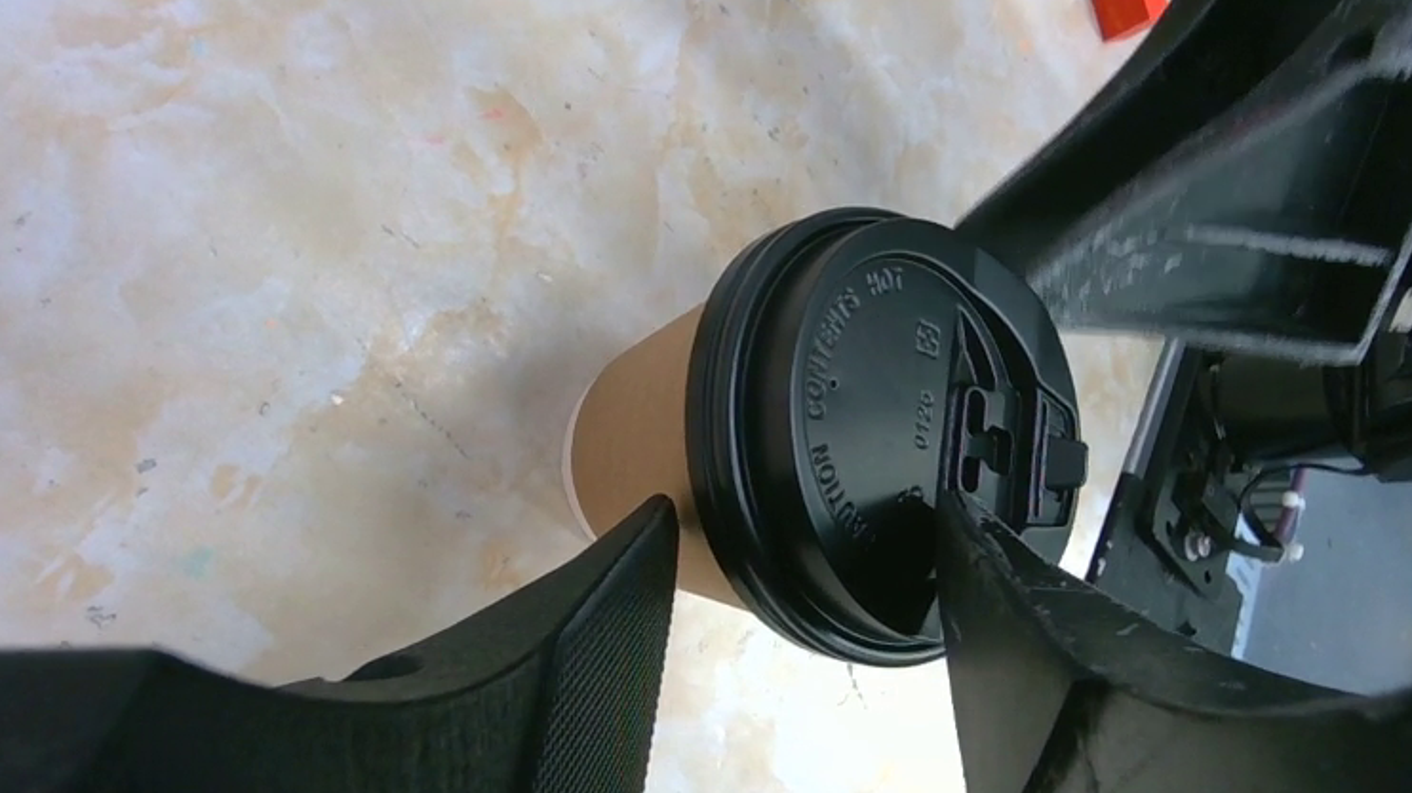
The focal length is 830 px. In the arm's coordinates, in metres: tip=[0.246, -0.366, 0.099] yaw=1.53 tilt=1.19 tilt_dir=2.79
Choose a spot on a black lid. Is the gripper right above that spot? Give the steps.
Black lid: pixel (883, 394)
Where the gripper would land: (805, 511)
Error right in the picture ≈ 0.004 m
Error up in the picture ≈ 0.019 m
Picture right, in the arm's axes = (cos(yaw), sin(yaw)) = (cos(1.53), sin(1.53)) = (0.041, 0.999)
Picture up, in the arm's axes = (-sin(yaw), cos(yaw)) = (-0.999, 0.041)
Move = error right × picture right + error up × picture up = 0.004 × (0.041, 0.999) + 0.019 × (-0.999, 0.041) = (-0.019, 0.005) m
New position = tip + move = (0.246, -0.366) + (-0.019, 0.005) = (0.227, -0.361) m
Distance to move = √((-0.019)² + 0.005²) = 0.01965 m
Lined up (within 0.02 m)? 0.01965 < 0.02, so yes
